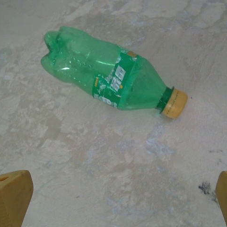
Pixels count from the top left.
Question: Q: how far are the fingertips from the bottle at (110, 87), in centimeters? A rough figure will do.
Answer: 10

